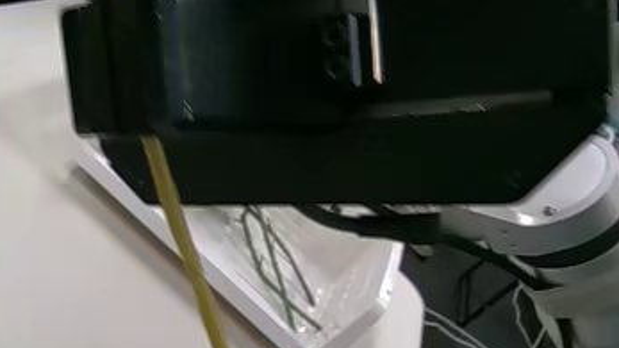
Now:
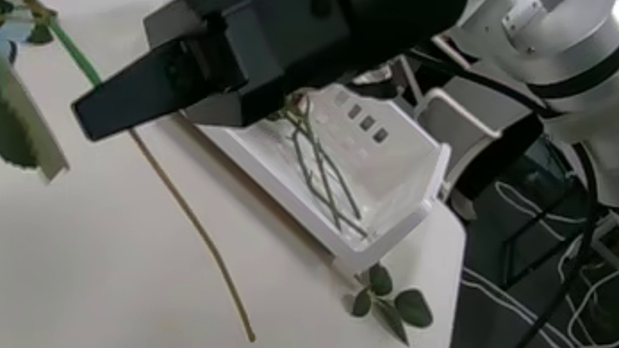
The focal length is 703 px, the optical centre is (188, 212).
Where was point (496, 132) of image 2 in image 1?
hidden
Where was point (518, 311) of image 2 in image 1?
out of view
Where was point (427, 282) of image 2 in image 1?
out of view
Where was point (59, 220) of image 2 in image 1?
out of view
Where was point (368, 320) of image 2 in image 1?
out of view
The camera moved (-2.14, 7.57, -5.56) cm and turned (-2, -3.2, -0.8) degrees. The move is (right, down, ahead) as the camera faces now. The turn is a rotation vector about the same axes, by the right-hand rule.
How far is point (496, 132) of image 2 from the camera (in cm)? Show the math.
Match in image 1: hidden, so can't triangulate
Estimated depth: about 191.6 cm
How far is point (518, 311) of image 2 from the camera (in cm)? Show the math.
Match in image 1: out of view, so can't triangulate
Estimated depth: about 301.5 cm
